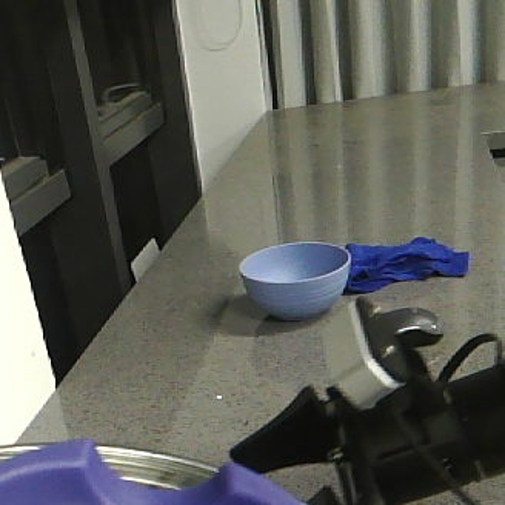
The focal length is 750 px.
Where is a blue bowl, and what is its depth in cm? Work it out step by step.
Location: (293, 293)
Opposite edges: (244, 280), (347, 280)
Apparent size = 347 - 244 = 103 px
Real size ≈ 12.9 cm
Depth = focal length * real size / apparent size = 750 * 12.9 / 103 = 93.9 cm
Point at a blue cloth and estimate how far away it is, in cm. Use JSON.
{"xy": [422, 257], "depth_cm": 105.4}
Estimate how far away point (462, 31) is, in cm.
222.1
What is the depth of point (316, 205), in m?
1.459
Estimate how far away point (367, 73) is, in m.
2.351
